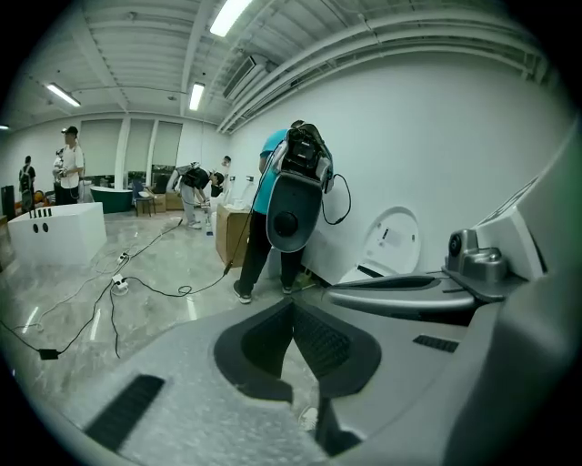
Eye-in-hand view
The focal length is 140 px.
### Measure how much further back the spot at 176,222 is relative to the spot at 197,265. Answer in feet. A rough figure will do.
3

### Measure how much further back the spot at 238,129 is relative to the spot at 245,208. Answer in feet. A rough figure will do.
6

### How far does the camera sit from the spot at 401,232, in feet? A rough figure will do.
3

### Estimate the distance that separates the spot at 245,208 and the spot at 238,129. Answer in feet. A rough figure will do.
11

